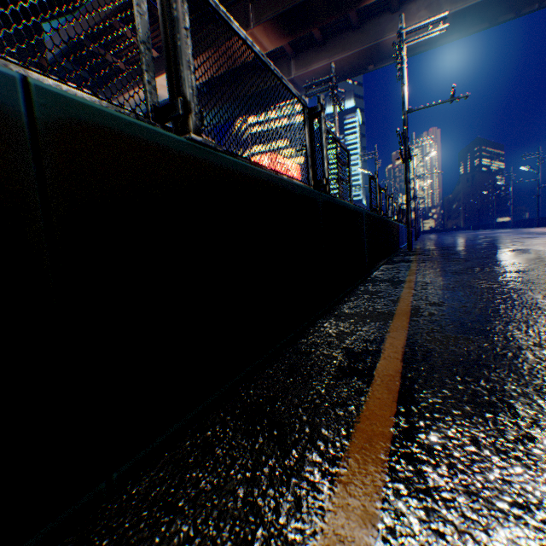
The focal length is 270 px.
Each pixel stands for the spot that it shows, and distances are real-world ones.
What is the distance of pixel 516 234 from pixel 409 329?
83.5 feet

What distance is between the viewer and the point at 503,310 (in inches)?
97.9

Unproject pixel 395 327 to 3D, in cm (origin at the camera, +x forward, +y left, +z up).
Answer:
(231, -104, -46)

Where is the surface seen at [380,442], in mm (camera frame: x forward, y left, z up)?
(1036, -406, -643)

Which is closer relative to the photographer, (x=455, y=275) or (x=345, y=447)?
(x=345, y=447)

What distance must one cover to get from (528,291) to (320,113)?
329cm

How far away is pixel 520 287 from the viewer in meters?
3.36

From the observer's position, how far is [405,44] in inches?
459

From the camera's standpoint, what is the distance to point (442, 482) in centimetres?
85

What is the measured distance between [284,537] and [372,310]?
243cm

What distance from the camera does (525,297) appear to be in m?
2.88

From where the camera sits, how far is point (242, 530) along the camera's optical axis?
0.76 metres

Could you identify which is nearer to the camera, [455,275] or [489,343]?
[489,343]

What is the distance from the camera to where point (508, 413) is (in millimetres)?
1133

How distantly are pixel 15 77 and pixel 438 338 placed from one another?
2.53m

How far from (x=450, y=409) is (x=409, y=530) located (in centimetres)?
63

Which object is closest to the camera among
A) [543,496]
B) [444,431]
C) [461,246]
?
[543,496]

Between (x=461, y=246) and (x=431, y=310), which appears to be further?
(x=461, y=246)

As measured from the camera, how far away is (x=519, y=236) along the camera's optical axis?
53.0ft

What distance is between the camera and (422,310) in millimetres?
2715

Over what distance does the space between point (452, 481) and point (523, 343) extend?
1435 mm

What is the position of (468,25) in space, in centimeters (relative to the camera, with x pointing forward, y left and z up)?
(1598, -1146, 1451)

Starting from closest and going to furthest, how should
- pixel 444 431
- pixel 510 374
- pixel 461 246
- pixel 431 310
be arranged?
pixel 444 431 → pixel 510 374 → pixel 431 310 → pixel 461 246
